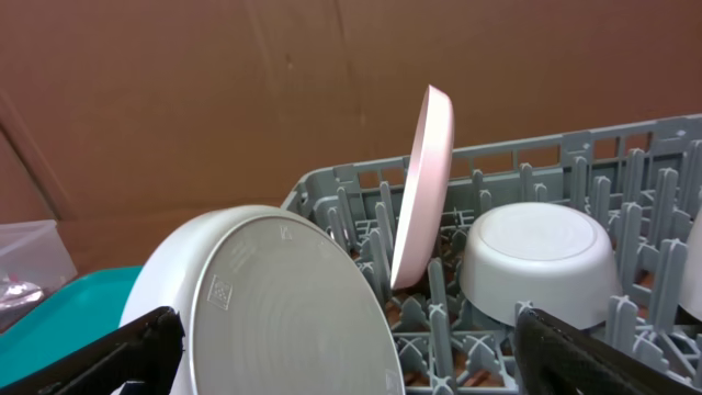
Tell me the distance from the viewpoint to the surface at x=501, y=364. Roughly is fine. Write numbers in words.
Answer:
Twenty-six centimetres.
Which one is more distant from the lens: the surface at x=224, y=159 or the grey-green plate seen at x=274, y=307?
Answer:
The surface at x=224, y=159.
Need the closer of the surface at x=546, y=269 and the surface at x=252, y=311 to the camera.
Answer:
The surface at x=252, y=311.
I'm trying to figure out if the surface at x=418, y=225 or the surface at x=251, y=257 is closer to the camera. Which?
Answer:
The surface at x=251, y=257.
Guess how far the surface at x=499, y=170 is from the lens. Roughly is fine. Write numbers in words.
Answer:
Forty-five centimetres.
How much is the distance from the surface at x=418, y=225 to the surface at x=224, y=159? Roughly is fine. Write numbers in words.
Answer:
Fifty-five centimetres.
